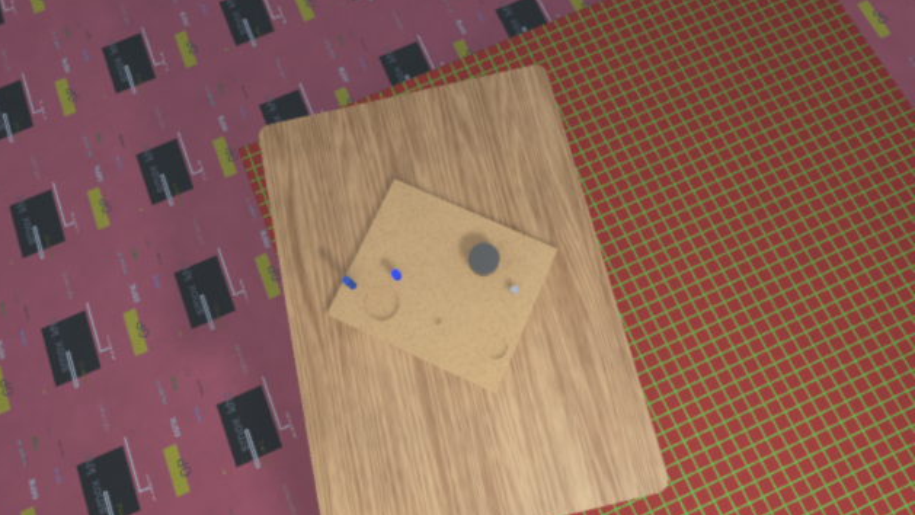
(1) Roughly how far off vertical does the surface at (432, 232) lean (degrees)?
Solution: approximately 90°
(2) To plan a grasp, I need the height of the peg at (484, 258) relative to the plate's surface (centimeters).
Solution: approximately 1.9 centimetres
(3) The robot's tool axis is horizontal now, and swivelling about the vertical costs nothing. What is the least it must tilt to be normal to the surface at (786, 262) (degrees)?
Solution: approximately 90°
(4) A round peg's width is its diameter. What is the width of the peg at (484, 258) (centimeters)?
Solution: approximately 3.5 centimetres
